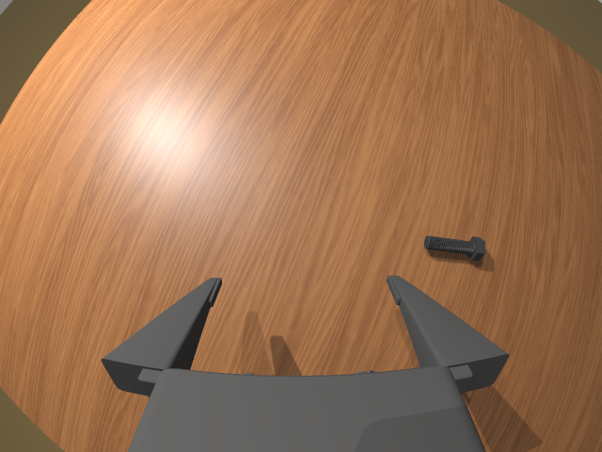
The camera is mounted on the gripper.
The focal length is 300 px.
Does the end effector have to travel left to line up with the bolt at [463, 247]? no
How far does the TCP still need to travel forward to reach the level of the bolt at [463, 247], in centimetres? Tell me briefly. Roughly 3.5 centimetres ahead of the tips.
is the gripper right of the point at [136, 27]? yes
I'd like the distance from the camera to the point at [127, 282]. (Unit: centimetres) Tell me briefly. Approximately 20.2 centimetres.
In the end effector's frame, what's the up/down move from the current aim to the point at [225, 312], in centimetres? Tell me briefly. I'd say 4.0 centimetres down.
